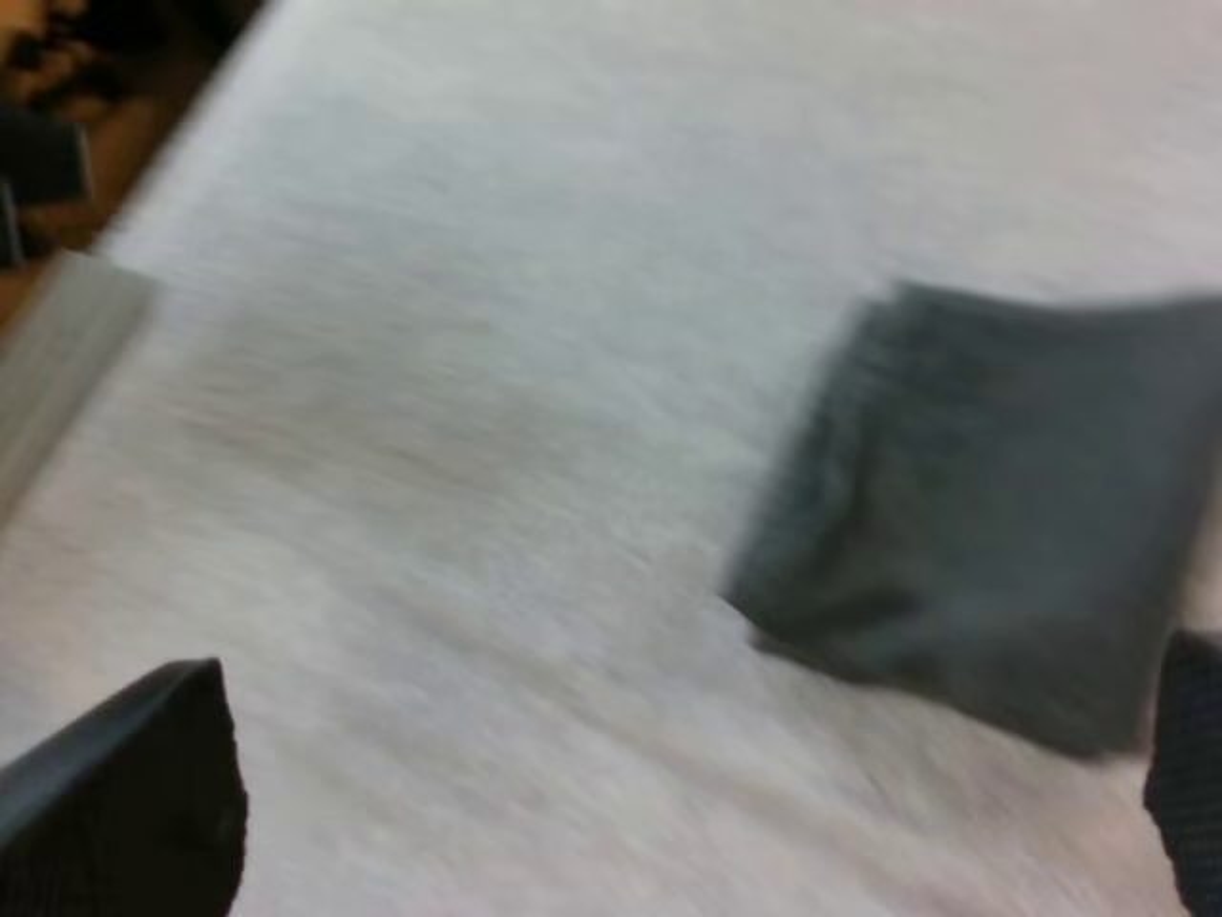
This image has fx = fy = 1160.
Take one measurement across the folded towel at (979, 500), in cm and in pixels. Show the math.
Actual span ≈ 15.8 cm
Opposite edges: (924, 695), (1036, 304)
Span in the image = √((1036 - 924)² + (695 - 304)²) = 407 px
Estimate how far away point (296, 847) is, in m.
0.48
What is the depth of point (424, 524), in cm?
53.9
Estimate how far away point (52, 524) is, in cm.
62.9
